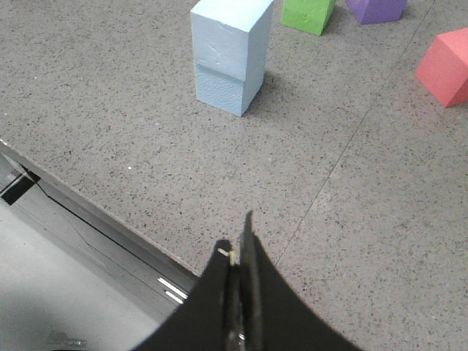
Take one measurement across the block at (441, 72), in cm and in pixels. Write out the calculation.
Real span ≈ 8.0 cm
Endpoints: (441, 34), (441, 104)
Span in pixels = 104 − 34 = 70 px
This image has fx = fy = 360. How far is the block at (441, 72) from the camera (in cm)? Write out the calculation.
Depth = focal length × real span ÷ span in pixels = 360 × 8.0 ÷ 70 = 41.1 cm
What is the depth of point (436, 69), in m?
0.430
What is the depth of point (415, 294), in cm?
31.4
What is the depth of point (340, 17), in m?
0.525
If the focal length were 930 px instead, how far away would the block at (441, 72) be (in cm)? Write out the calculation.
Depth = focal length × real span ÷ span in pixels = 930 × 8.0 ÷ 70 = 106.3 cm
